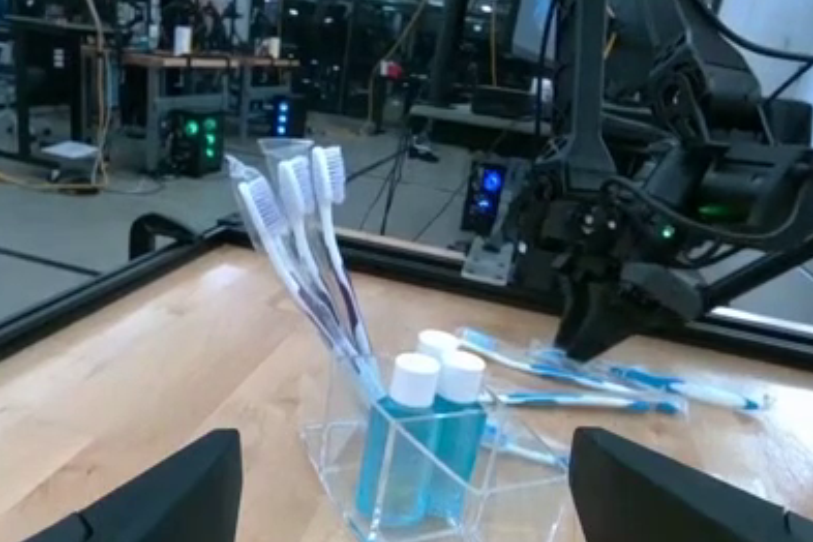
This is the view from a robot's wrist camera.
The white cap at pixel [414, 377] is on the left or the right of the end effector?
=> right
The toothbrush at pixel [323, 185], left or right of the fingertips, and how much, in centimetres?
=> left: 2.0 centimetres
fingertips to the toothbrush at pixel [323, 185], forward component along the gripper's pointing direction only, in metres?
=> ~0.272 metres
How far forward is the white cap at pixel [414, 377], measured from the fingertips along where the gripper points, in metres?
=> ~0.214 metres
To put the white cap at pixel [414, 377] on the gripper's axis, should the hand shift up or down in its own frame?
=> down
